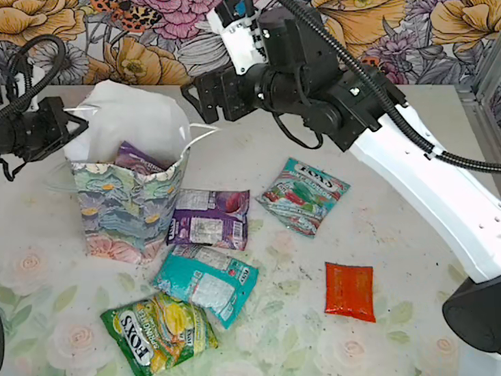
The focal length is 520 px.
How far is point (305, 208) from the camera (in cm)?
99.5
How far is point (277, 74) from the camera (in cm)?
61.2
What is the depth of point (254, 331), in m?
0.873
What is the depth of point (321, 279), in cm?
93.9
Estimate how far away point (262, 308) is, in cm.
90.2
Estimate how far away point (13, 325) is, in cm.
88.5
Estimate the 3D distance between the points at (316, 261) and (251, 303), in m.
0.147
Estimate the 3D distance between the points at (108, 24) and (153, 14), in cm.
10.4
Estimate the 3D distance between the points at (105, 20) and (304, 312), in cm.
72.0
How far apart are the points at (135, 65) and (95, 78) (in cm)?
11.2
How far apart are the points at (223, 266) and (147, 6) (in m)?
0.562
